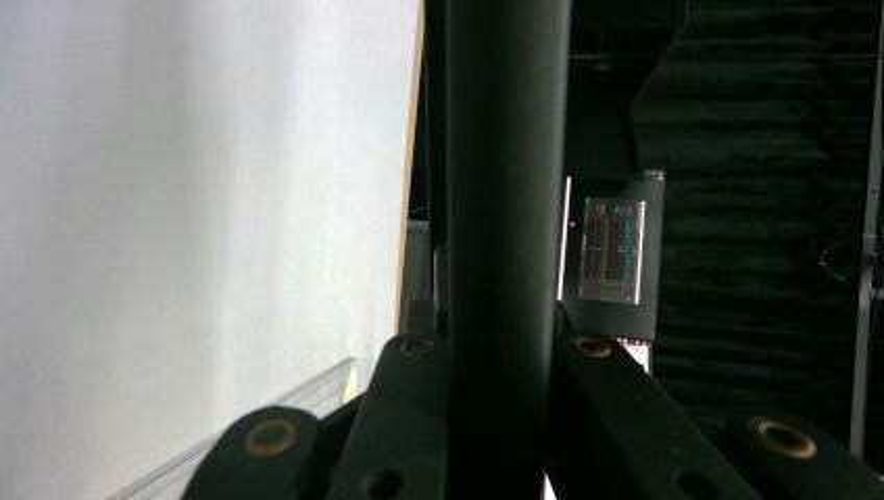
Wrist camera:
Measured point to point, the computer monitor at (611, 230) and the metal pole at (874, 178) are 50.2 inches apart.
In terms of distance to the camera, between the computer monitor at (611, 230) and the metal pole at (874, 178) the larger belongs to the metal pole.
